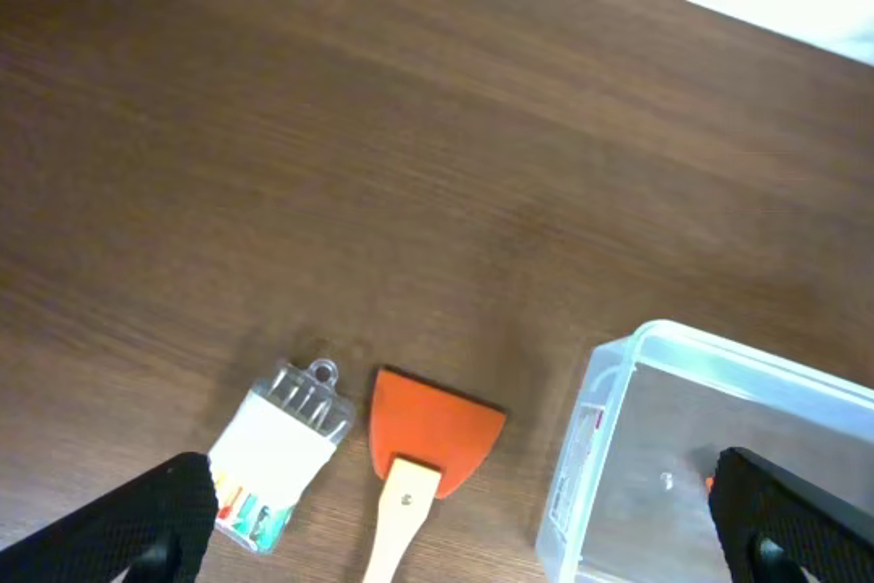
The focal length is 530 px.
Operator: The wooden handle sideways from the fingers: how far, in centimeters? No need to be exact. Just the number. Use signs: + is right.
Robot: -4
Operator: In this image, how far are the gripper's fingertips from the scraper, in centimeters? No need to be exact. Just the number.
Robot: 28
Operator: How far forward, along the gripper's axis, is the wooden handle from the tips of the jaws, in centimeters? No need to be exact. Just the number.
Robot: 19
